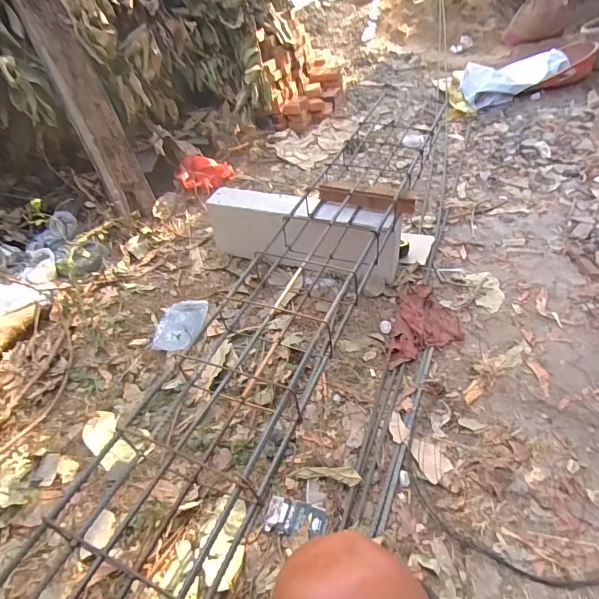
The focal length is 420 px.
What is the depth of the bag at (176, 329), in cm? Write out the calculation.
Edge pixels: (152, 348), (207, 302)
Actual size ≈ 20.9 cm
Apparent size = sqrt((207 - 152)^2 + (348 - 302)^2) = 72 px
Distance = focal length * actual size / apparent size = 420 * 20.9 / 72 = 121.9 cm
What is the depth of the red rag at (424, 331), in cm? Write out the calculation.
Edge pixels: (386, 349), (458, 319)
Actual size ≈ 21.0 cm
Apparent size = sqrt((458 - 386)^2 + (349 - 319)^2) = 78 px
Distance = focal length * actual size / apparent size = 420 * 21.0 / 78 = 113.1 cm
